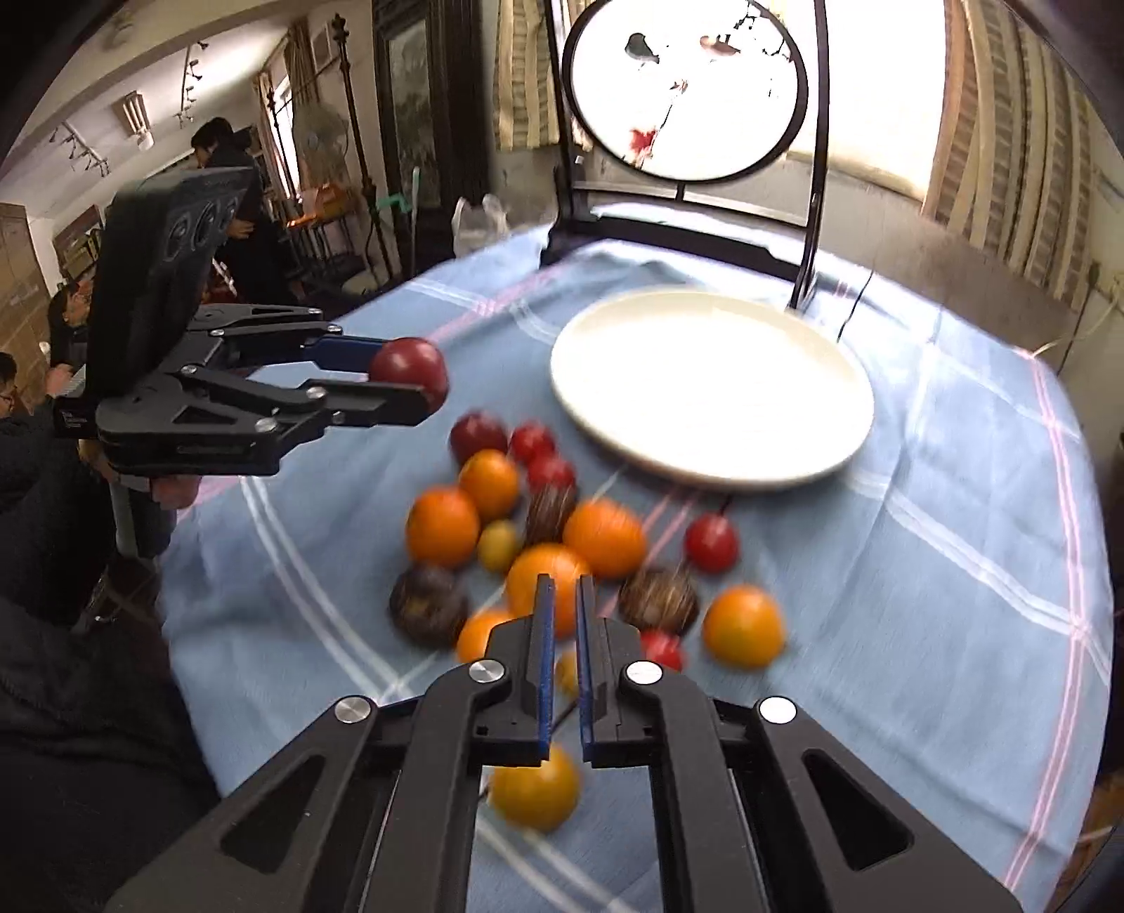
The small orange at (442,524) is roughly 0.04m across.
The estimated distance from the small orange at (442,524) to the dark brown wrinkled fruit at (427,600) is 0.04m.
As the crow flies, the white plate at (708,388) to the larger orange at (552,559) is 0.21m.
